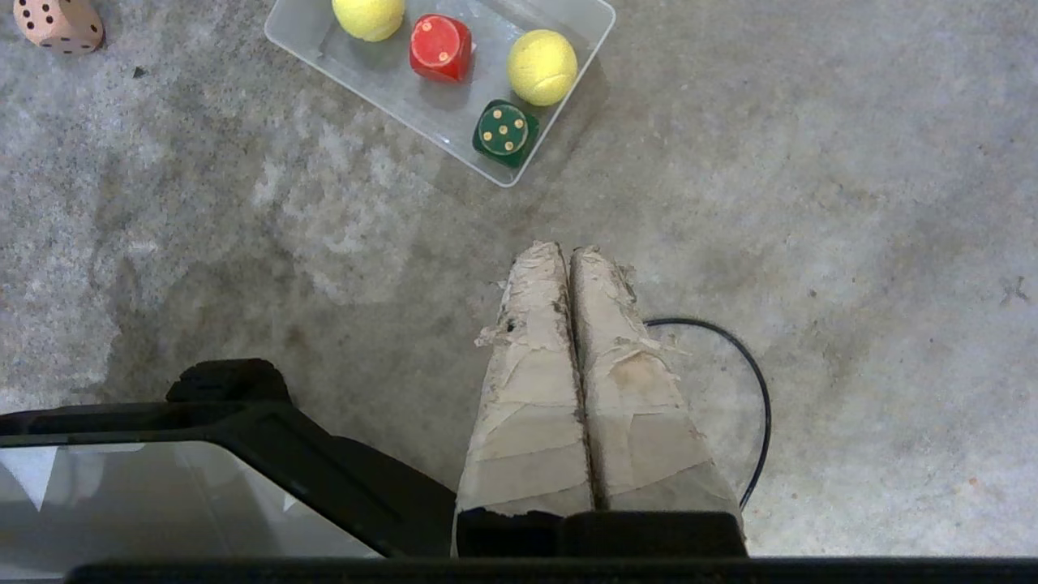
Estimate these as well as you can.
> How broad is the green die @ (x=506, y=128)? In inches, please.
2.2 in.
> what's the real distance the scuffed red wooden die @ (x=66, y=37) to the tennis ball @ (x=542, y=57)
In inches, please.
19.0 in.
